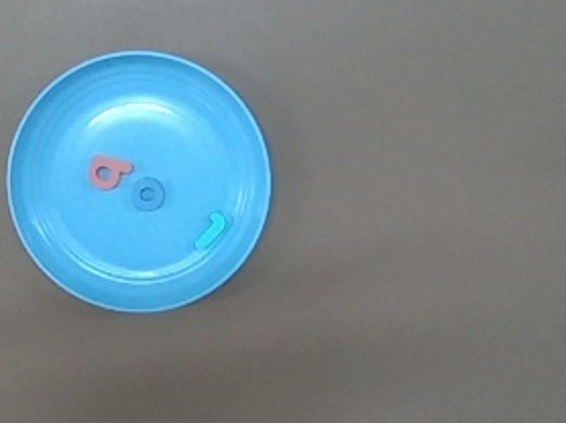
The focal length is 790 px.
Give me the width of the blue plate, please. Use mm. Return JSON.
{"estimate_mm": 196}
